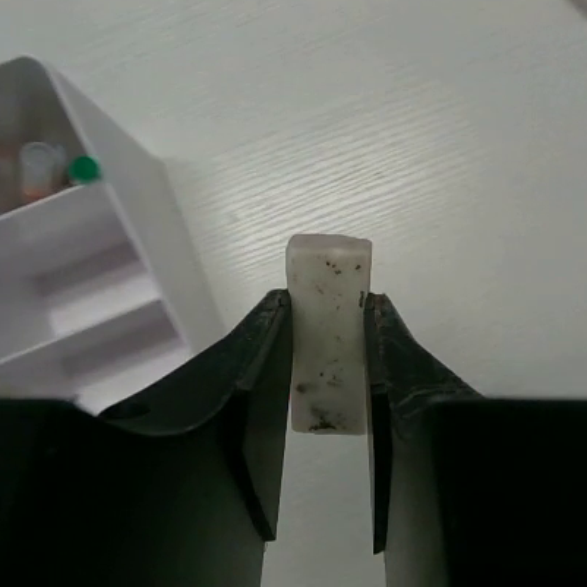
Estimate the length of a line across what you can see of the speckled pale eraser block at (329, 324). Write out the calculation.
Real size ≈ 5.2 cm
Opposite edges: (329, 236), (329, 432)
Apparent size = 432 - 236 = 196 px
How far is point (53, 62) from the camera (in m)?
0.350
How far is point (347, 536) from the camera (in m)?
0.320
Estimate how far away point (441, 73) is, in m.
0.351
